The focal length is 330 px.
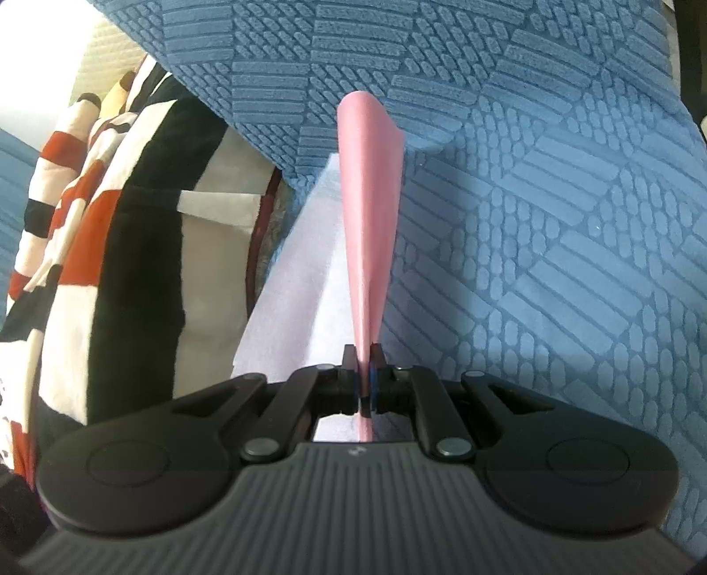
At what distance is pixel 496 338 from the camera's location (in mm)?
147

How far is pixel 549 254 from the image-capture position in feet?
0.47

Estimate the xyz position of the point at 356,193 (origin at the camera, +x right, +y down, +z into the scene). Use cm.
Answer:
(-0.1, -3.7, 13.3)

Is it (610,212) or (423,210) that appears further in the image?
(423,210)

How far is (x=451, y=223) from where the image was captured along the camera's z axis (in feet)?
0.61

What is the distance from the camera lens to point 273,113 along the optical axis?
20.7 centimetres

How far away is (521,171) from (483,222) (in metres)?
0.04

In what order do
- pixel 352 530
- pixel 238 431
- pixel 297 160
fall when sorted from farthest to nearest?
pixel 297 160 → pixel 238 431 → pixel 352 530

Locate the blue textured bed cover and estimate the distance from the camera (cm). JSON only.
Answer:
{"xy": [552, 199], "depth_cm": 15.0}

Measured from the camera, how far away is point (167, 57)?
159 mm

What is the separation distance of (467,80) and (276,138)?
0.468ft

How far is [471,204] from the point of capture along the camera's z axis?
0.18m

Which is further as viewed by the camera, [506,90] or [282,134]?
[282,134]

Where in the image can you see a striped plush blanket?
[114,230]

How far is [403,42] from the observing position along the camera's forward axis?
0.496 ft

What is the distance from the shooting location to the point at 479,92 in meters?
0.17

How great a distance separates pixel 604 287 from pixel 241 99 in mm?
246

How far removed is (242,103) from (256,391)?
7.97 inches

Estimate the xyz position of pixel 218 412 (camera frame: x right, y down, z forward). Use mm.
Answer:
(-32, 30, 66)
